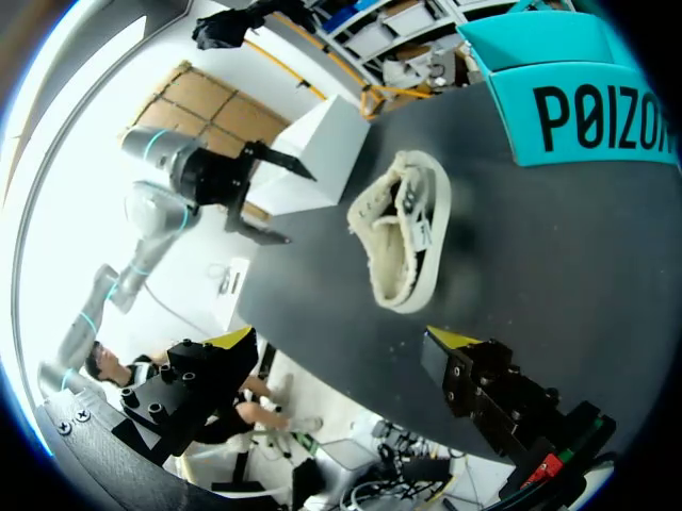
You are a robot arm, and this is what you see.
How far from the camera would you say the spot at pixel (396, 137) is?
It's roughly 47.4 centimetres from the lens.

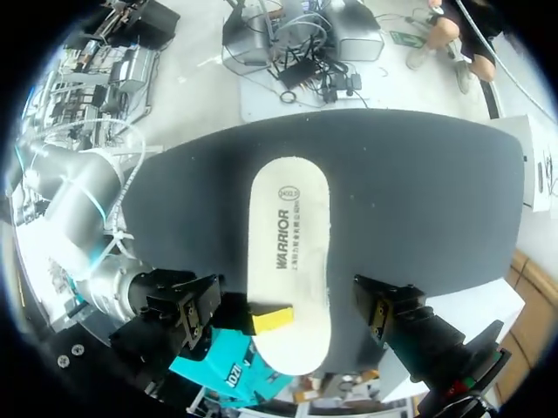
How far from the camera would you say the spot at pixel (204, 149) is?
It's roughly 30.6 centimetres from the lens.

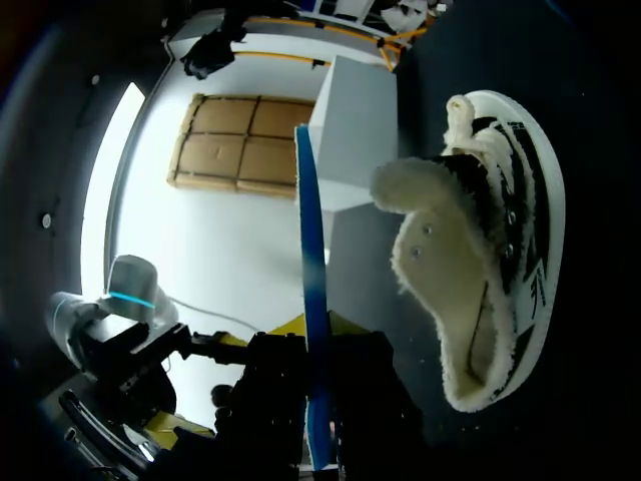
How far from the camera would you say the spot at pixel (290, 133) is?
It's roughly 140.2 centimetres from the lens.

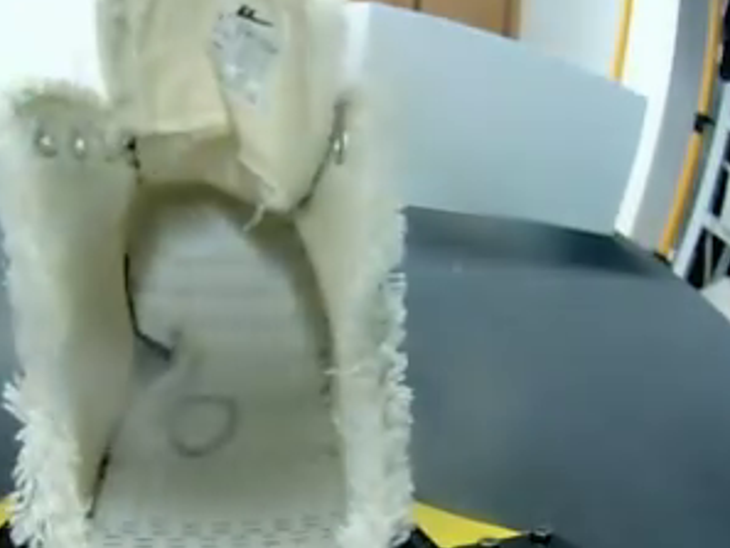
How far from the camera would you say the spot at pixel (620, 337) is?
It's roughly 27.9 centimetres from the lens.

